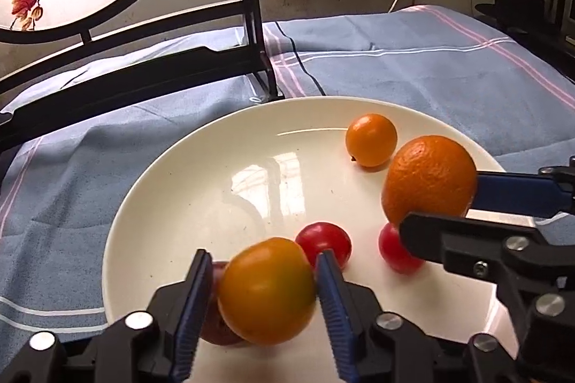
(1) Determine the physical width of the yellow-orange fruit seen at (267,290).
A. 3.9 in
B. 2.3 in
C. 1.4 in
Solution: C. 1.4 in
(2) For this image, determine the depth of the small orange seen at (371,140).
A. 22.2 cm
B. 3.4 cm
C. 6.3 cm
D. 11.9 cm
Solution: A. 22.2 cm
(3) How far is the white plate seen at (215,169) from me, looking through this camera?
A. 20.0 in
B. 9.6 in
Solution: B. 9.6 in
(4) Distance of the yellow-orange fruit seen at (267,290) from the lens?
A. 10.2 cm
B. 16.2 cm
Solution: A. 10.2 cm
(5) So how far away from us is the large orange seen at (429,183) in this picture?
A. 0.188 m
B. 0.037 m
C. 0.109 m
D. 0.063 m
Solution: C. 0.109 m
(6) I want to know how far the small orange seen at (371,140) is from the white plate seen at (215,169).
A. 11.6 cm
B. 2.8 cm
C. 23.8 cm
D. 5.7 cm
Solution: A. 11.6 cm
